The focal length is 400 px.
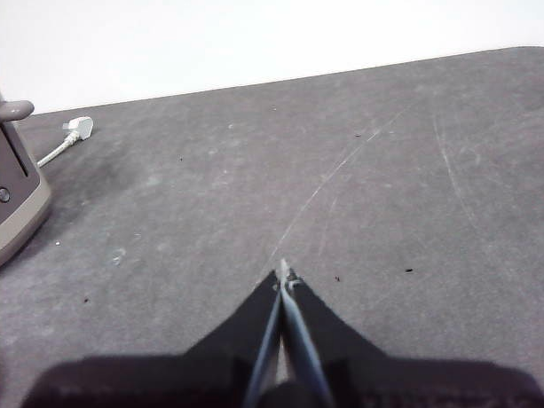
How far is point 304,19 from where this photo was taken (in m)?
0.707

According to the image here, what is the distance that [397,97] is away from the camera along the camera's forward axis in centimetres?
60.1

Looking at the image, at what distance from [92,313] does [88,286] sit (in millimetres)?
35

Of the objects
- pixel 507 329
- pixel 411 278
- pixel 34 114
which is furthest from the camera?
pixel 34 114

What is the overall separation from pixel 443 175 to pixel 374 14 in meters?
0.425

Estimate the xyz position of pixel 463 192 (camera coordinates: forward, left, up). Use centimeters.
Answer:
(37.1, -17.9, 1.0)

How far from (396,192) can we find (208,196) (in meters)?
0.195

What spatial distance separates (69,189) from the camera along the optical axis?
49.5 cm

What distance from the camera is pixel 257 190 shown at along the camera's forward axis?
16.96 inches

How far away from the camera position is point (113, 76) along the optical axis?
76.6cm

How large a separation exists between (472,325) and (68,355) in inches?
10.64

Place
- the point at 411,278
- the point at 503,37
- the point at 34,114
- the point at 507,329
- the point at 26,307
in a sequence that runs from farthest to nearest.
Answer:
the point at 34,114, the point at 503,37, the point at 26,307, the point at 411,278, the point at 507,329

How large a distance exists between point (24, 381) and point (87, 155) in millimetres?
375

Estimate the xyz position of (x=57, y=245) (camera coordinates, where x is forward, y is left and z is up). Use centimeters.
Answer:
(39.5, 20.8, -4.0)

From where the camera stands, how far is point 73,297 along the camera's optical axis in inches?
12.94

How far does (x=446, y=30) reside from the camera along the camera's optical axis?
0.707 metres

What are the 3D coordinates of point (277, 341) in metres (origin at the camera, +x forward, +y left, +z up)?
(0.114, -0.002, -0.039)

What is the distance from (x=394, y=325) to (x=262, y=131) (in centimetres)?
36.7

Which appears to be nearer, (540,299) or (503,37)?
(540,299)

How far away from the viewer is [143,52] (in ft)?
2.437

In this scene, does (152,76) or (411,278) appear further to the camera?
(152,76)

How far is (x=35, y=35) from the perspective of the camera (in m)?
0.727

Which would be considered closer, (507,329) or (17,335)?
(507,329)
